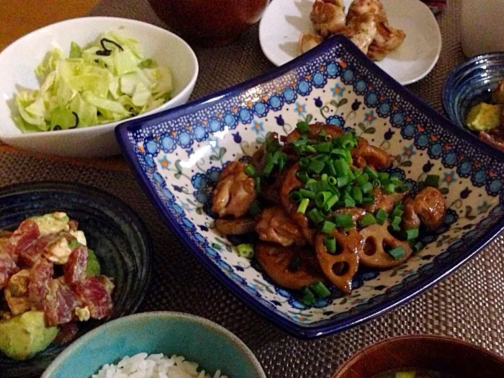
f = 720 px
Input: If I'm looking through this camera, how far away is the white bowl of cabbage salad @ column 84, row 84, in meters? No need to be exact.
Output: 0.54 m.
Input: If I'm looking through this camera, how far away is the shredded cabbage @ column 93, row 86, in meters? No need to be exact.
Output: 0.54 m.
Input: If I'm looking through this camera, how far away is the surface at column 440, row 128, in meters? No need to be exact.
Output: 0.49 m.
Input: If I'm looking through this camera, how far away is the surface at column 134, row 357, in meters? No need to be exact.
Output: 0.39 m.
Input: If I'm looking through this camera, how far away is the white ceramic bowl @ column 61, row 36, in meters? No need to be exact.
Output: 0.56 m.
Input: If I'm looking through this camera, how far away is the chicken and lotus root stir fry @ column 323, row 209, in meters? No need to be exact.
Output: 0.45 m.
